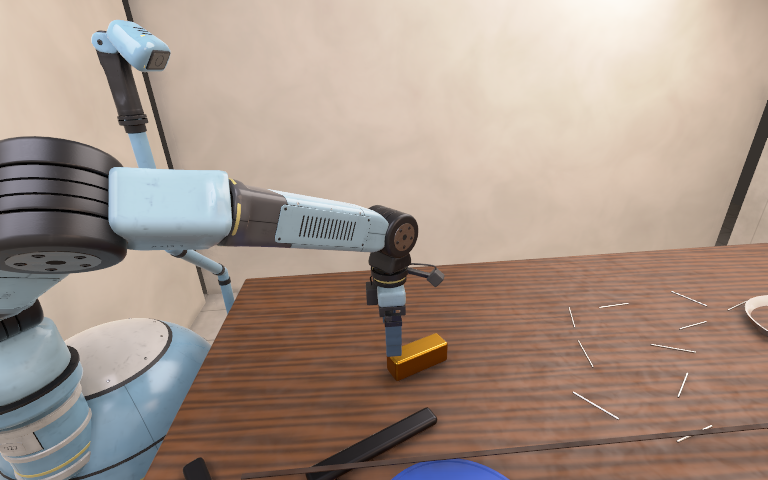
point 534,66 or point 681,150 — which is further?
point 681,150

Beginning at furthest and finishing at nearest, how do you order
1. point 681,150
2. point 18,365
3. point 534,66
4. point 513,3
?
point 681,150 > point 534,66 > point 513,3 > point 18,365

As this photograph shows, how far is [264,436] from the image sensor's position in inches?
26.31

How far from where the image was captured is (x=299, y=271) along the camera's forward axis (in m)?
2.543

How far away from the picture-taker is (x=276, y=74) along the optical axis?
6.692ft

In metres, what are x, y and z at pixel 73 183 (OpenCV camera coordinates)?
(-0.287, -0.052, 0.347)

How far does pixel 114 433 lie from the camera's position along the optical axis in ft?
2.702

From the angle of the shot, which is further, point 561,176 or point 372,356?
point 561,176

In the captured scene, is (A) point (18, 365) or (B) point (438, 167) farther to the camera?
(B) point (438, 167)

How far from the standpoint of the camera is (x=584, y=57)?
2122mm

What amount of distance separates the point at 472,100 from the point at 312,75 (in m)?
0.914

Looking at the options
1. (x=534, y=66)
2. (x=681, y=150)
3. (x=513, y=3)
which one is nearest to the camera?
(x=513, y=3)

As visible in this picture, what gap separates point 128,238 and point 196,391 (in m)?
0.510

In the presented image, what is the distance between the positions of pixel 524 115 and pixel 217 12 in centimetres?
175.6

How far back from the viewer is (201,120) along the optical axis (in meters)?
2.107

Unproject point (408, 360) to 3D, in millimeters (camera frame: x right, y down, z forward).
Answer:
(50, 245, 763)

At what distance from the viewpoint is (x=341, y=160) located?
2.257 m

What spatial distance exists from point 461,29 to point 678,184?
177.7 centimetres

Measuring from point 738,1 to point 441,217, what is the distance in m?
1.992

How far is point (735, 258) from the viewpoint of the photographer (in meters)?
1.188

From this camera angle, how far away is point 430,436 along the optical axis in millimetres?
656

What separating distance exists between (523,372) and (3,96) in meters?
1.652

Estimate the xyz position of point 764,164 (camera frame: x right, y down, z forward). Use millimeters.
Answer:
(2351, -467, 2324)
